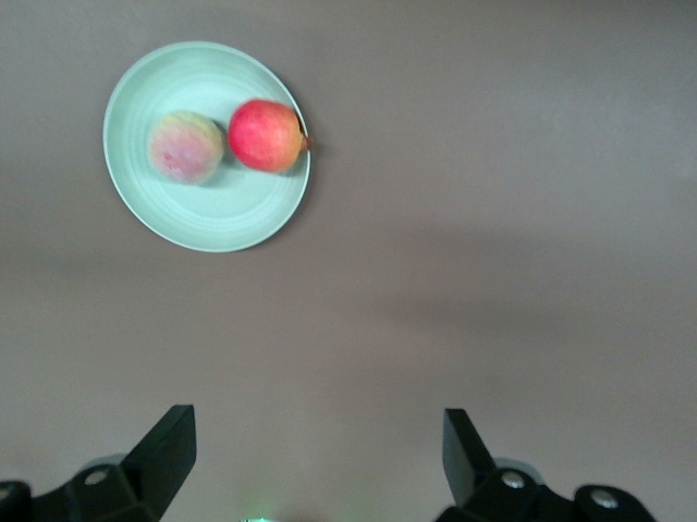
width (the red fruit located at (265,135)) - 8 centimeters
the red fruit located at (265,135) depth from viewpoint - 42 centimeters
